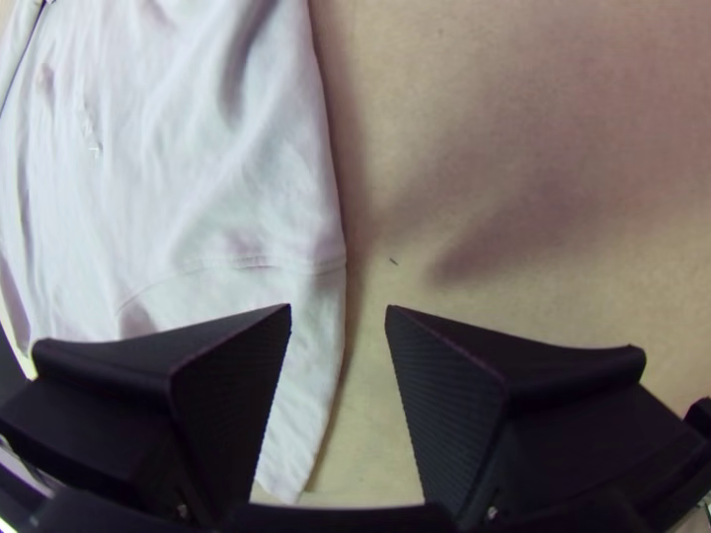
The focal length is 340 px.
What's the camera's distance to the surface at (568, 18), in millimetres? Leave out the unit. 73
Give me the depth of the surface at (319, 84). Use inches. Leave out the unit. 4.2
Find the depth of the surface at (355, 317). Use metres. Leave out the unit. 0.135
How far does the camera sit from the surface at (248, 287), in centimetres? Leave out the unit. 14.5
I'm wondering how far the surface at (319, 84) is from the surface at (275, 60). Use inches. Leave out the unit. 0.8
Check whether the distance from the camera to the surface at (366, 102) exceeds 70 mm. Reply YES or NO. YES.
